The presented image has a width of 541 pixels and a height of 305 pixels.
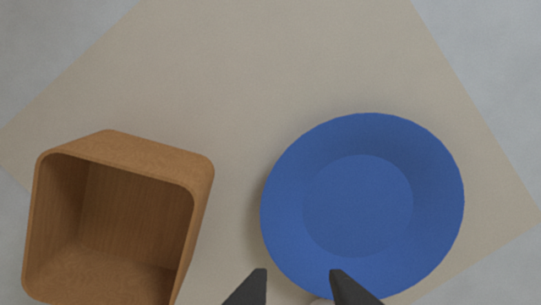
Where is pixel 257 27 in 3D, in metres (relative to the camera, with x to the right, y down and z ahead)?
(-0.011, -0.109, 0.279)

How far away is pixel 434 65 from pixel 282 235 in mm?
212

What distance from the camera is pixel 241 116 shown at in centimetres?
29.8

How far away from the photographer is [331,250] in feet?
1.080

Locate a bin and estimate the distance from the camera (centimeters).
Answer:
(113,220), 31.9 centimeters

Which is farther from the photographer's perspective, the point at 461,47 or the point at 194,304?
the point at 194,304

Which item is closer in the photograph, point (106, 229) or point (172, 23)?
point (172, 23)

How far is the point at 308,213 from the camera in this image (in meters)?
0.319

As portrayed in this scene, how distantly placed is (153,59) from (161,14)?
39 mm

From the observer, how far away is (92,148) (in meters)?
0.241

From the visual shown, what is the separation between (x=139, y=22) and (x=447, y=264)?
0.387 m

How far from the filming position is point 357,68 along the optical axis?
0.289 meters

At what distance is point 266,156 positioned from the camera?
30.8 centimetres

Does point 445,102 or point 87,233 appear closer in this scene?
point 445,102

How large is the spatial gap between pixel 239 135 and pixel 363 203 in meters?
0.140

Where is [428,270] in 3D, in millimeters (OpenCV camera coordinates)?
(158, 119, 320)

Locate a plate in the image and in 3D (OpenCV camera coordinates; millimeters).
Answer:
(362, 204), at (91, 52, 317)

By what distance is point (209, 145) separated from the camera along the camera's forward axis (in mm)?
304

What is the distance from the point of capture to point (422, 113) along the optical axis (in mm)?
300
